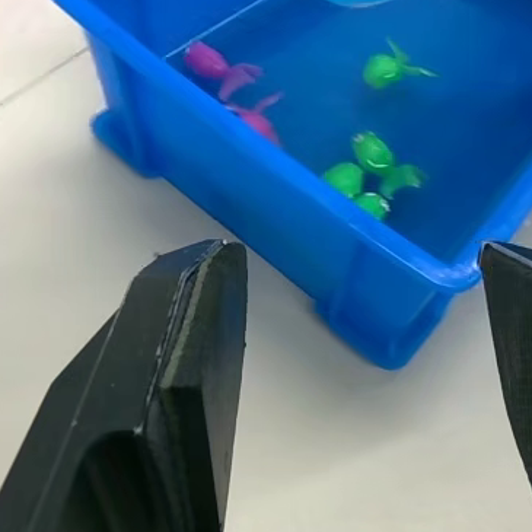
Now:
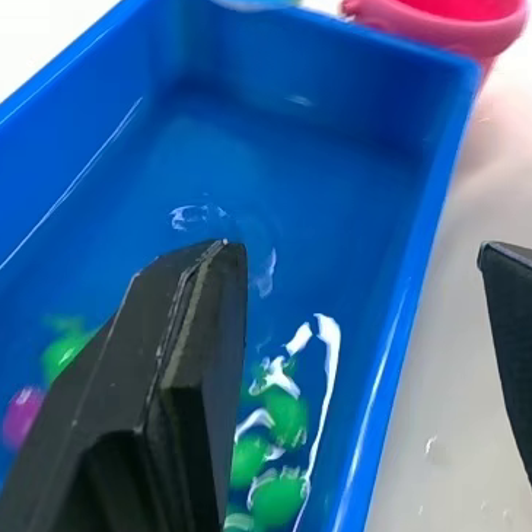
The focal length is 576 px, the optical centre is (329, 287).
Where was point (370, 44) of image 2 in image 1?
out of view
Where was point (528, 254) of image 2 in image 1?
on the gripper
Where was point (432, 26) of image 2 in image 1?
out of view
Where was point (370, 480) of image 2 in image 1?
out of view
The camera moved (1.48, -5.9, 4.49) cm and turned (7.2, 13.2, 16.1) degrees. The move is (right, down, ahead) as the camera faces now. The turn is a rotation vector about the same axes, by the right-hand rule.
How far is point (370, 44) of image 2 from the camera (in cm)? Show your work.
Same point in image 1: out of view, so can't triangulate
Estimated depth ≈ 31.7 cm
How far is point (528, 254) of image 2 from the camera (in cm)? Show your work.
Same point in image 1: it moves with the camera, so can't triangulate
Estimated depth ≈ 8.5 cm
